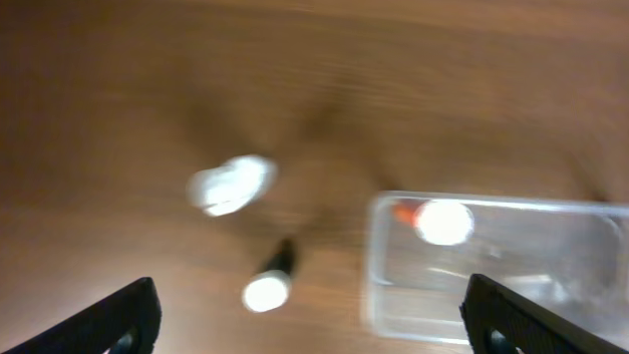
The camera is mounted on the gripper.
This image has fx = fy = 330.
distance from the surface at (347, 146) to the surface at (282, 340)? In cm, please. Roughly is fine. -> 25 centimetres.
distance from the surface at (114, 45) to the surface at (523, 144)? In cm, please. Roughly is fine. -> 51 centimetres.
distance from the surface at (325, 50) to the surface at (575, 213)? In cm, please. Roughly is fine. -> 35 centimetres.
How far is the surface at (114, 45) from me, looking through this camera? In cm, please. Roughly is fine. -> 40 centimetres.
